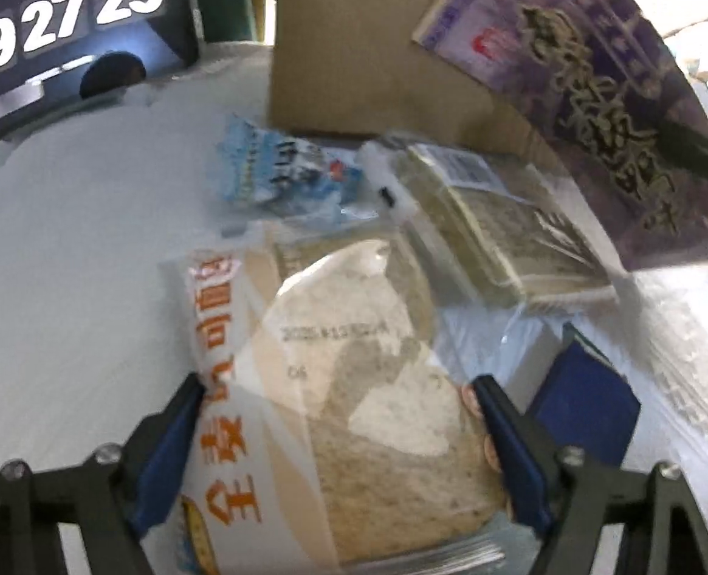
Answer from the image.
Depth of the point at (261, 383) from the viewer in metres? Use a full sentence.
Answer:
From where the picture was taken, the point at (261, 383) is about 0.093 m away.
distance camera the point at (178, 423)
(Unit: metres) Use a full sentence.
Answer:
Along the camera's viewing axis, the point at (178, 423) is 0.082 m out.
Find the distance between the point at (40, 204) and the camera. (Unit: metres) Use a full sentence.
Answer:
The distance between the lens and the point at (40, 204) is 0.163 m.
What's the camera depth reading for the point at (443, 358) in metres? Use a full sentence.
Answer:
By my estimate, the point at (443, 358) is 0.107 m from the camera.
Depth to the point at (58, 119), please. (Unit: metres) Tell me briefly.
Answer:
The scene depth at the point at (58, 119) is 0.215 m.
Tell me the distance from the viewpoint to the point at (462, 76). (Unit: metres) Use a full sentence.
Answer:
In camera coordinates, the point at (462, 76) has a depth of 0.175 m.
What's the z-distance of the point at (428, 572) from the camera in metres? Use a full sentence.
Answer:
The picture puts the point at (428, 572) at a depth of 0.076 m.
